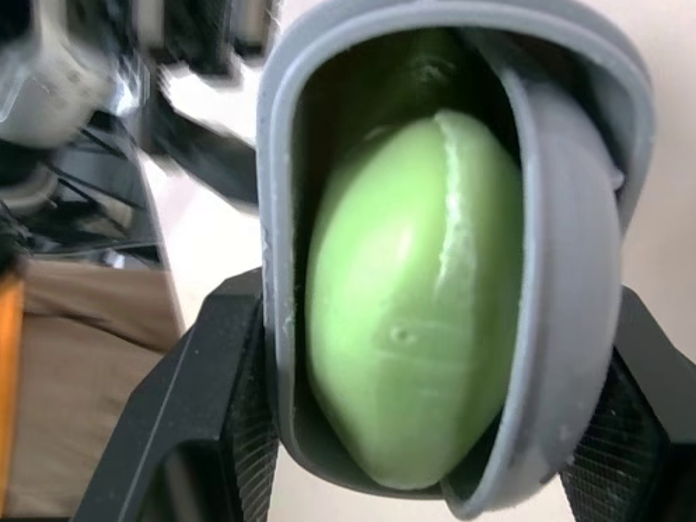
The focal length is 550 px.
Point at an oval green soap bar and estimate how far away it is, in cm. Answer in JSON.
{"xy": [411, 300], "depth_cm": 5.5}
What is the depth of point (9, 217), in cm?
28.0
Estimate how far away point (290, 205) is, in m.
0.06
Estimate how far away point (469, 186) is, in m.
0.05
